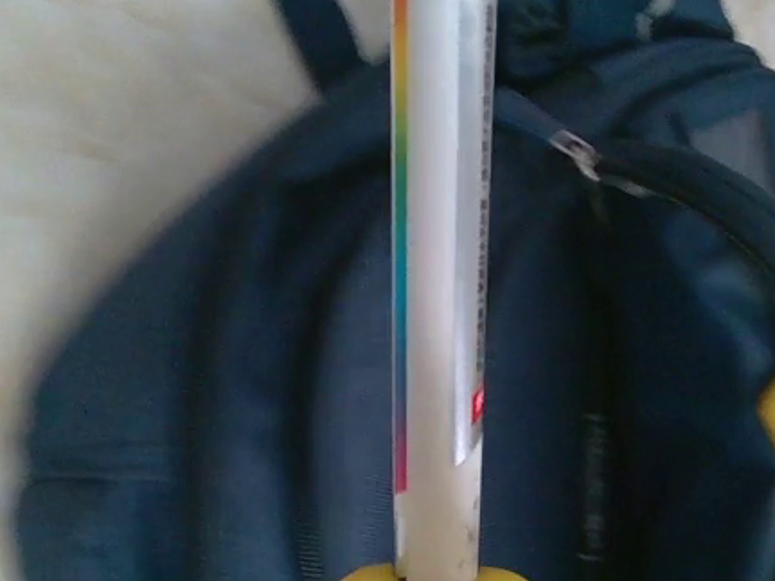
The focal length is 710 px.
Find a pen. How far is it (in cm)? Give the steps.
Location: (441, 243)
Opposite edges: (393, 288), (486, 290)
Span in pixels = sqrt((486 - 393)**2 + (290 - 288)**2) = 93 px
Real span ~ 1.0 cm
Depth = focal length * real span / span in pixels = 710 * 1.0 / 93 = 7.6 cm
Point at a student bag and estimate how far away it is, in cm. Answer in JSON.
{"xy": [227, 441], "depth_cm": 18.2}
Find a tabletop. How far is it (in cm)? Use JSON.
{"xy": [29, 119], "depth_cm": 19.3}
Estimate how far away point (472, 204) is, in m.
0.075
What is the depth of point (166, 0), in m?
0.217
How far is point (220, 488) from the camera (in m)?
0.182
